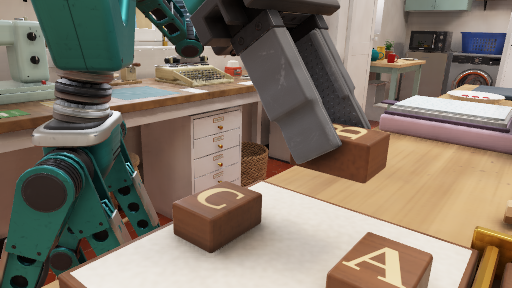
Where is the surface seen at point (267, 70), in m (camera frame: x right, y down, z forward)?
(0.006, -0.041, 0.207)

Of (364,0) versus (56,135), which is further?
(364,0)

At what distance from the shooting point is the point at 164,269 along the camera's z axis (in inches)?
7.96

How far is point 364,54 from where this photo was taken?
3.707 meters

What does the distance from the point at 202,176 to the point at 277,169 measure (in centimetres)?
105.2

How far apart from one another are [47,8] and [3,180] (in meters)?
1.428

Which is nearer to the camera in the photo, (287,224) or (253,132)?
(287,224)

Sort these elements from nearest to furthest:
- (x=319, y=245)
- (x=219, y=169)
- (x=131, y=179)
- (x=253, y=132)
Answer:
(x=319, y=245)
(x=131, y=179)
(x=219, y=169)
(x=253, y=132)

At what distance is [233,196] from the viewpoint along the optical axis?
0.241 metres

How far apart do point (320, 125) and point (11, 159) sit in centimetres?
186.8

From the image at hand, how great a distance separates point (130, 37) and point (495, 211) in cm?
66.3

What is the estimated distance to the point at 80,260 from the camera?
40.10 inches

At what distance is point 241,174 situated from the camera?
7.847 feet

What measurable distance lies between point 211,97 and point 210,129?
23.8cm

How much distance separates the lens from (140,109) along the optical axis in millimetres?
1452

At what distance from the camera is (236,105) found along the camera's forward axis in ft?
6.468

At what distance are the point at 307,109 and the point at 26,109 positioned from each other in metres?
1.330

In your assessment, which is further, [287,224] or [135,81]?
[135,81]

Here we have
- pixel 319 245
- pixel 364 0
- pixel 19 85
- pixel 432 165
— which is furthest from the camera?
pixel 364 0

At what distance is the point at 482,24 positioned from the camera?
16.573 feet

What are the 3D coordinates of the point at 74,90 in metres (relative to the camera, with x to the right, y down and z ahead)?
(-0.325, -0.096, 0.658)

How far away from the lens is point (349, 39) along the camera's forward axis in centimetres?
333.9

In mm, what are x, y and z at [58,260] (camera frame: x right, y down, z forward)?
(-516, 304, 960)
